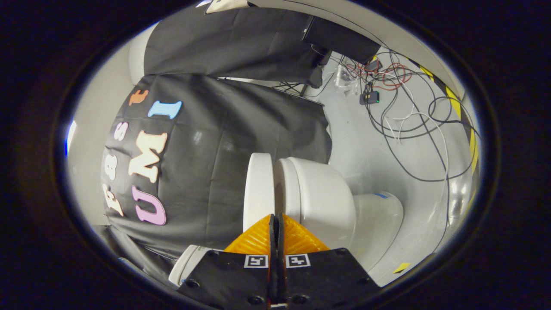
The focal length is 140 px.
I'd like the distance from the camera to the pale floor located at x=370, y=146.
It's roughly 47.5cm from the lens.
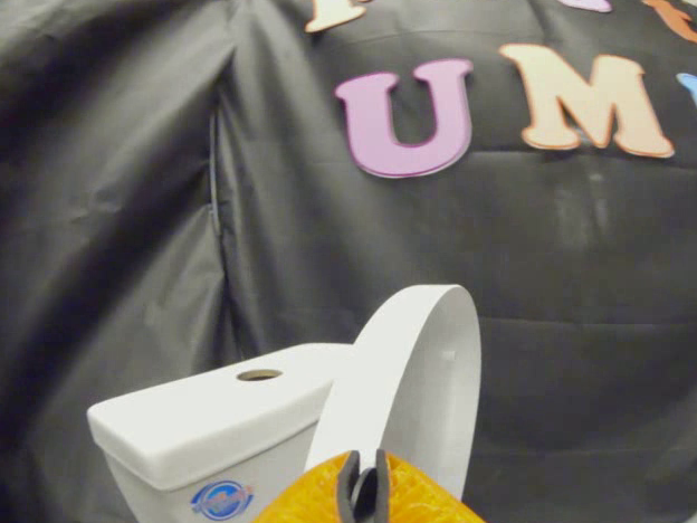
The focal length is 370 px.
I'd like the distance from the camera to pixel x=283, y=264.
It's roughly 81.3cm from the lens.
